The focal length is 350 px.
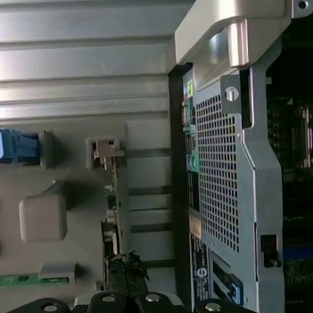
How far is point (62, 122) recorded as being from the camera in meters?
0.358

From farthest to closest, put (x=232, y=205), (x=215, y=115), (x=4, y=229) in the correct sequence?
1. (x=4, y=229)
2. (x=215, y=115)
3. (x=232, y=205)

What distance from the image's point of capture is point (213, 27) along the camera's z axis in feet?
0.750

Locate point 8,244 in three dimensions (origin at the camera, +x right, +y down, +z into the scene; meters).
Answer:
(-0.153, 0.092, 0.345)

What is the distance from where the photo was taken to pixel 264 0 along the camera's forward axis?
0.215 metres

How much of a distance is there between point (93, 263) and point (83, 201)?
6.6 centimetres

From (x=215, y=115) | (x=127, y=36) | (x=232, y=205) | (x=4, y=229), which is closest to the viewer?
(x=232, y=205)

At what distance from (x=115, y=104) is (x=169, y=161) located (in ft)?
0.273

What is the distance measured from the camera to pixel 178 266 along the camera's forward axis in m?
0.366

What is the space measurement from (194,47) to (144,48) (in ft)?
0.371

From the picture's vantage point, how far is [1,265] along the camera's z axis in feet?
1.127

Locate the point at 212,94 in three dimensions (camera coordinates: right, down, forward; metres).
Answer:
(0.042, -0.048, 0.280)

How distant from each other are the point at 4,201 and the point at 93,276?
0.121 metres

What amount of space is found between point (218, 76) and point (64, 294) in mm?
263

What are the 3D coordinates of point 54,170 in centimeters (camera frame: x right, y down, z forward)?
(-10.6, 1.4, 35.5)

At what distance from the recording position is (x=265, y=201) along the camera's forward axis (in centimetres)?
21.6

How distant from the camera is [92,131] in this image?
363 mm

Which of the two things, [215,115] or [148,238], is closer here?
[215,115]

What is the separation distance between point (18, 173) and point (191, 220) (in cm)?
18.2

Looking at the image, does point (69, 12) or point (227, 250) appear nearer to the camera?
point (227, 250)

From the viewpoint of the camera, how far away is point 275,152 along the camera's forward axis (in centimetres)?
37.5

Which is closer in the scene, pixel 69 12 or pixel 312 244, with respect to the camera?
pixel 69 12

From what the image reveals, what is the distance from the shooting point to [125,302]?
10.4 cm
